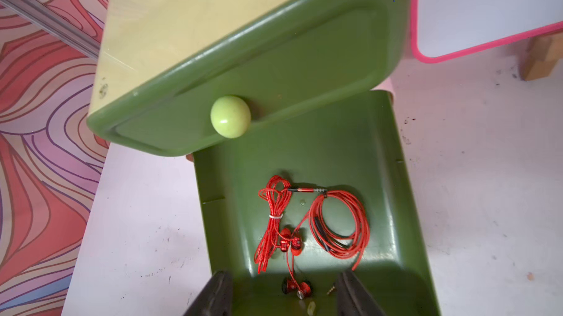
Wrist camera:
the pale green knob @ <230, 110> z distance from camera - 4.9 inches
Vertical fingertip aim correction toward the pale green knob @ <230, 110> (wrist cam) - Up
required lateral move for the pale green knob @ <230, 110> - Left
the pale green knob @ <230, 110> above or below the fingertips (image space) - Above
